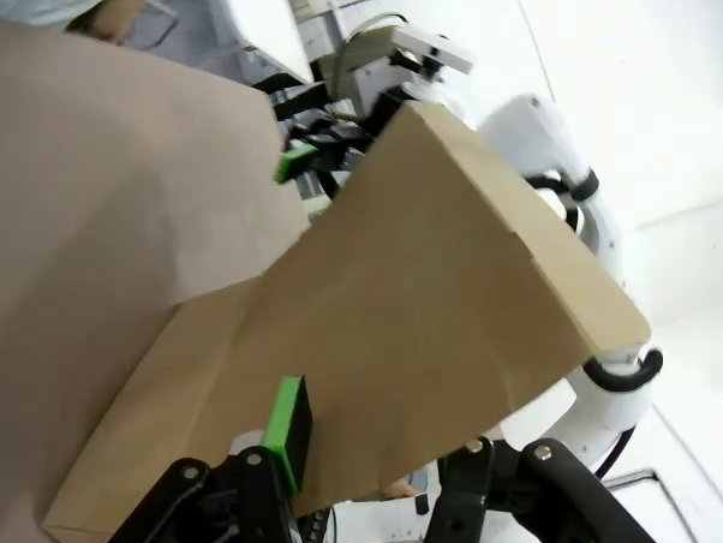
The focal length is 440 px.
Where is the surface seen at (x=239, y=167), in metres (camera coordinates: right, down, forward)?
(-0.163, -0.139, 0.554)

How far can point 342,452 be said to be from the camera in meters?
0.137

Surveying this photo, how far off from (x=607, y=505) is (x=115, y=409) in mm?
267

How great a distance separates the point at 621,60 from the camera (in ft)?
11.024

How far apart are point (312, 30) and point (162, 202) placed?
13.234 feet

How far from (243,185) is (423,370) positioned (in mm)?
479

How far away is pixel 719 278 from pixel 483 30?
12.407 feet

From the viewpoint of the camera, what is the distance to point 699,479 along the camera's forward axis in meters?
2.162

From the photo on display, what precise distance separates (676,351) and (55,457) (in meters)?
4.805

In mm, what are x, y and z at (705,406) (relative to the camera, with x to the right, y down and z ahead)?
(2936, 1150, 2753)

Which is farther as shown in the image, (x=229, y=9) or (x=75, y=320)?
(x=229, y=9)

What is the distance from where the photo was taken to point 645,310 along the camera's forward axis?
4080 mm

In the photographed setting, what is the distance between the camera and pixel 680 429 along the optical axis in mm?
2699

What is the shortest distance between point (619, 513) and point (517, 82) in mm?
4293

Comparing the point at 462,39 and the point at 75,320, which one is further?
the point at 462,39

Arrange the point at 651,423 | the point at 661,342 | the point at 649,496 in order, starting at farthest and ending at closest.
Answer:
the point at 661,342 → the point at 651,423 → the point at 649,496

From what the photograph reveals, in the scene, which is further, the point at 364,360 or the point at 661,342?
the point at 661,342

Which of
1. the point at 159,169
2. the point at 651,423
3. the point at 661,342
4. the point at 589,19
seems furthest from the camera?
the point at 661,342

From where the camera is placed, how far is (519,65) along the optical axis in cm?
362.0

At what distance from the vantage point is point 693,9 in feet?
9.619

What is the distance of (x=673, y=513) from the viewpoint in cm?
200.0

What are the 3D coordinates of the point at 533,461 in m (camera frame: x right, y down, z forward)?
(0.043, 0.048, 0.096)

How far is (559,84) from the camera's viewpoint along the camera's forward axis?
3.598 meters
